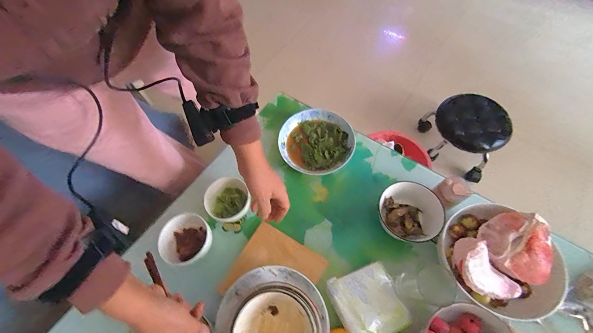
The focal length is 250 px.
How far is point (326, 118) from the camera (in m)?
0.635
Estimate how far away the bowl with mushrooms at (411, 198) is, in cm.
54.9
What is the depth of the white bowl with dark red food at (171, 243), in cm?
54.3
